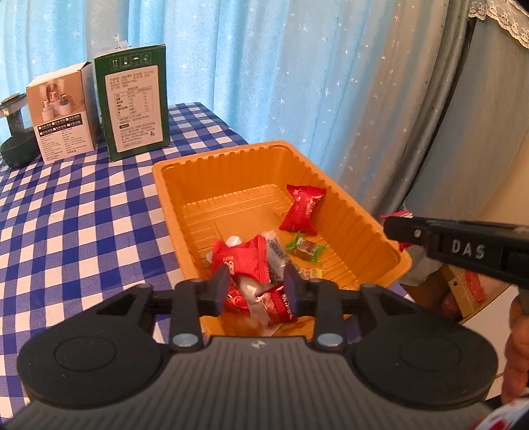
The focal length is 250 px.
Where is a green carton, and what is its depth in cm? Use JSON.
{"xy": [135, 102], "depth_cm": 36.1}
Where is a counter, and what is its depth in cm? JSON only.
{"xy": [66, 231], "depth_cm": 27.2}
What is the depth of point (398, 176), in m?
1.057
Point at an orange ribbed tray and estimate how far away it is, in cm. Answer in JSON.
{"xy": [185, 178], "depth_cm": 32.3}
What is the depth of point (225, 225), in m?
0.324
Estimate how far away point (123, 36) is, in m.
0.455
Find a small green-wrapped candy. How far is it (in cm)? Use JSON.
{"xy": [305, 248], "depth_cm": 28.9}
